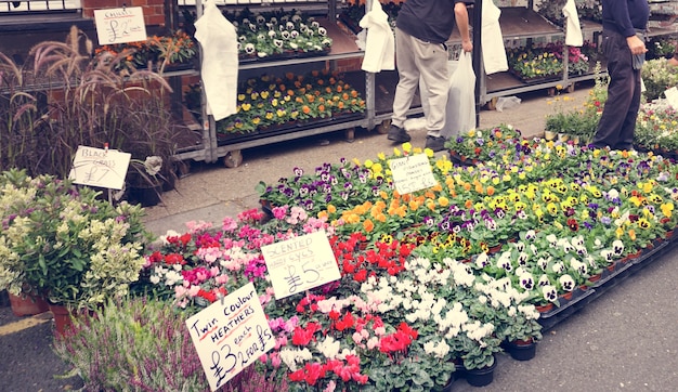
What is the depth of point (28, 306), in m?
3.951
